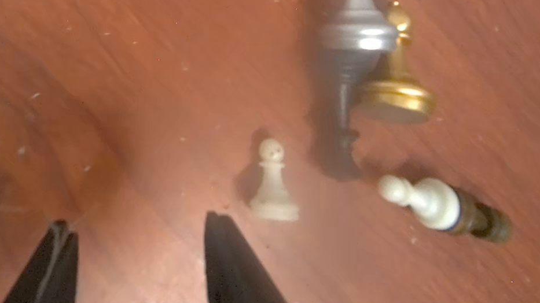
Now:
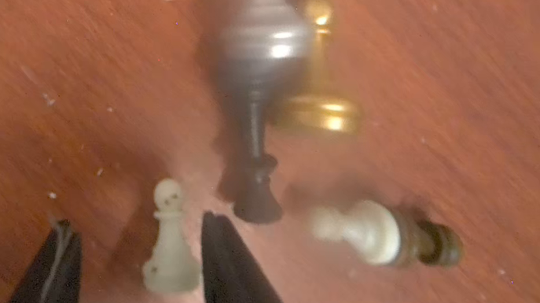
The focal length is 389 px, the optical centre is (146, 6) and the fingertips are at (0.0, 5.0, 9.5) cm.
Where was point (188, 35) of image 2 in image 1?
[290, 29]
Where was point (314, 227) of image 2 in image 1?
[386, 191]
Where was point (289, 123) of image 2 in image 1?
[372, 102]
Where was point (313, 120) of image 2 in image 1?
[394, 101]
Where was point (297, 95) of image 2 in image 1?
[380, 81]
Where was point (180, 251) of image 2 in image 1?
[278, 195]
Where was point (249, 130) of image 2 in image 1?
[338, 105]
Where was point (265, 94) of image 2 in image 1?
[353, 78]
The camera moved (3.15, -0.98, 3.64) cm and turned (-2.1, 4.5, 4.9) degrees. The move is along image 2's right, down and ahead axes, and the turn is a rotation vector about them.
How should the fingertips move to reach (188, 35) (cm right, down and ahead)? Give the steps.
In image 1: (290, 29)
Lens distortion: small
Corrected for the turn = (290, 29) rotated by (2.1, -4.5, -4.9) degrees = (257, 4)
Parallax in x = 257 - 188 = 69 px
Pixels from centre = 257 - 146 = 111 px
Depth = (focal length * move right - pixels from centre * move ahead) / parallax = (389 * 3.15 - 111 * 3.64) / 69 = (1225.35 - 404.04) / 69 = 821.31 / 69 = 11.9 cm
Right of the camera = (x - centre x) * depth / focal length = (188 - 146) * 11.9 / 389 = 1.3 cm
Down from the camera = (y - centre y) * depth / focal length = (35 - 6) * 11.9 / 389 = 0.9 cm
Offset = (right, down, depth) - fingertips = (1.3, 0.9, 11.9) - (0.0, 5.0, 9.5) = (1.3, -4.1, 2.4) cm
Is that point where the fingertips would close? no
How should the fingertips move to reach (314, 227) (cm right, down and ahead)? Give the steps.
In image 1: (386, 191)
Lens distortion: small
Corrected for the turn = (386, 191) rotated by (2.1, -4.5, -4.9) degrees = (356, 148)
Parallax in y = 148 - 227 = -79 px
Pixels from centre = 148 - 6 = 142 px
Depth = (focal length * move down - pixels from centre * move ahead) / parallax = (389 * (-0.98) - 142 * 3.64) / (-79) = (-381.22 - 516.88) / (-79) = -898.1 / (-79) = 11.4 cm
Right of the camera ≈ 4.9 cm
Down from the camera ≈ 6.1 cm
Offset = (right, down, depth) - fingertips = (4.9, 6.1, 11.4) - (0.0, 5.0, 9.5) = (4.9, 1.1, 1.9) cm
Is that point where the fingertips would close? maybe
